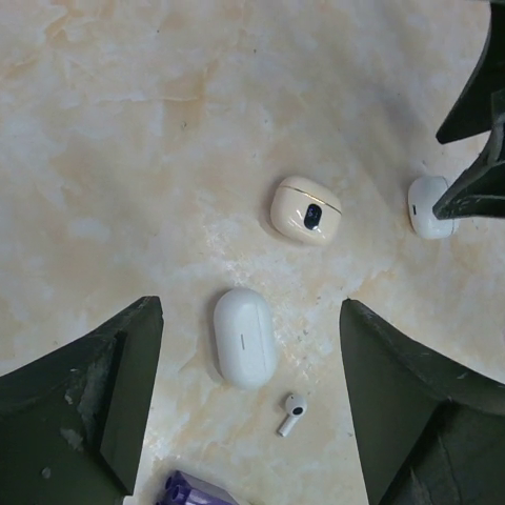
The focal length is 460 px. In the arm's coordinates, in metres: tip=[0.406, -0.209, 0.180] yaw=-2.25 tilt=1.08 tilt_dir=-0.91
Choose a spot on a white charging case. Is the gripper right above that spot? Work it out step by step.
White charging case: pixel (244, 328)
Going straight down, the gripper lands at: (152, 318)
Gap right in the picture ≈ 0.055 m
Gap up in the picture ≈ -0.007 m
Picture right, in the arm's axes = (cos(yaw), sin(yaw)) = (cos(-2.25), sin(-2.25)) = (-0.628, -0.778)
Picture up, in the arm's axes = (-sin(yaw), cos(yaw)) = (0.778, -0.628)
Move = gap right * picture right + gap up * picture up = 0.055 * (-0.628, -0.778) + (-0.007) * (0.778, -0.628) = (-0.040, -0.038) m
Goal = tip + move = (0.406, -0.209) + (-0.040, -0.038) = (0.366, -0.247) m
Distance to move = sqrt((-0.040)^2 + (-0.038)^2) = 0.055 m
Lined up (within 0.02 m)? 0.055 >= 0.02, so no
